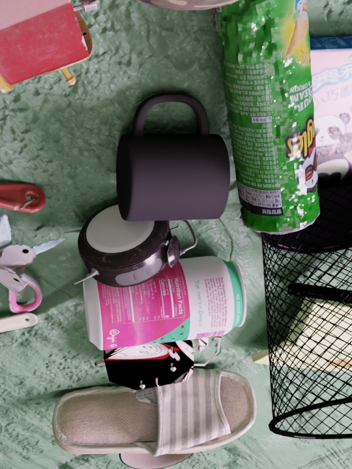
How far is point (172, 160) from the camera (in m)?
0.50
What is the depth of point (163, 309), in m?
0.61
